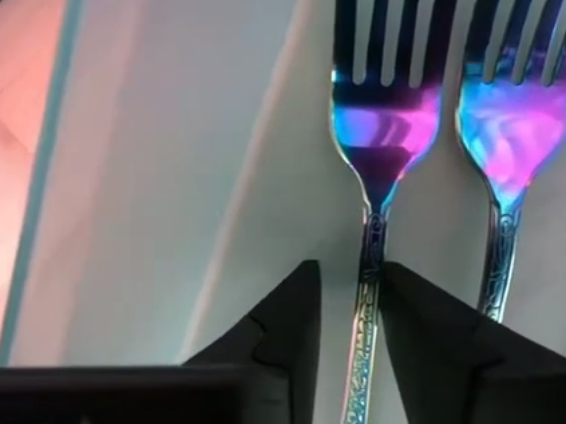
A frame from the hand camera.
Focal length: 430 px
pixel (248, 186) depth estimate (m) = 0.101
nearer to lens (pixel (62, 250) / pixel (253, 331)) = pixel (253, 331)
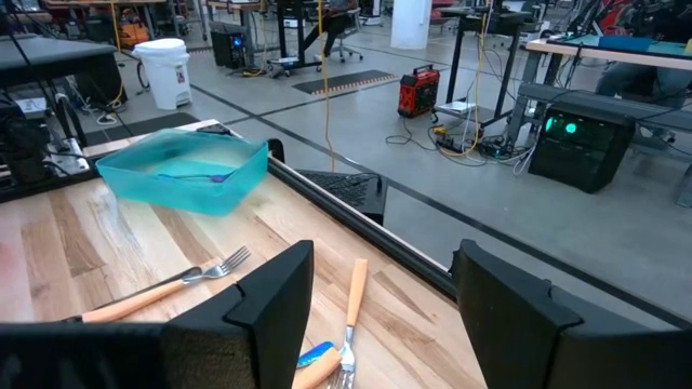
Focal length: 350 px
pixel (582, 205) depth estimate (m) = 2.232
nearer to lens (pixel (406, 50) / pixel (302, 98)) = pixel (302, 98)
